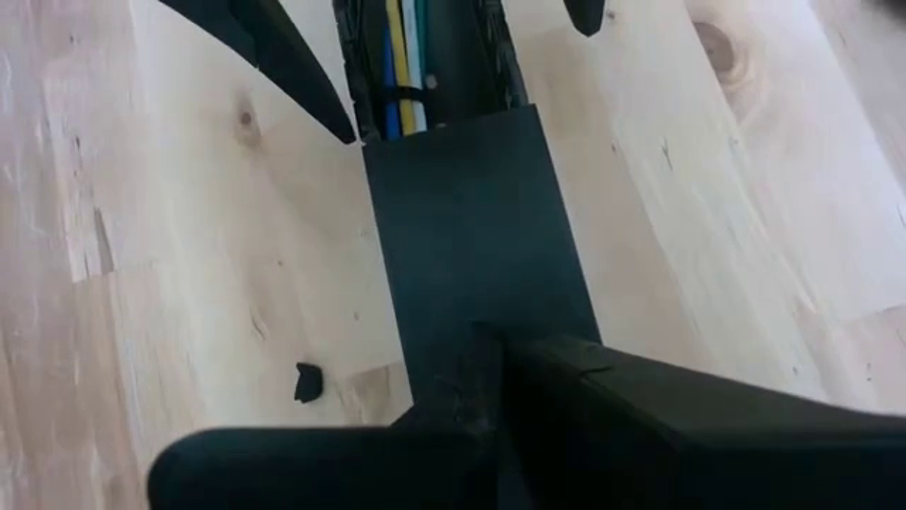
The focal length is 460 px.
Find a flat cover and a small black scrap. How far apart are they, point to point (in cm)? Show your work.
Flat cover: pixel (474, 242), depth ≈ 11.9 cm
Small black scrap: pixel (307, 381), depth ≈ 16.5 cm
Gap in the image plane ≈ 7.5 cm
Depth gap = 16.5 - 11.9 = 4.6 cm
Straight-line distance = √(gap in the image plane² + depth gap²) = √(7.5² + 4.6²) = 8.8 cm
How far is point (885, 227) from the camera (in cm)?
16.2
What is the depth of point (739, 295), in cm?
16.2
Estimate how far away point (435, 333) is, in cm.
11.6
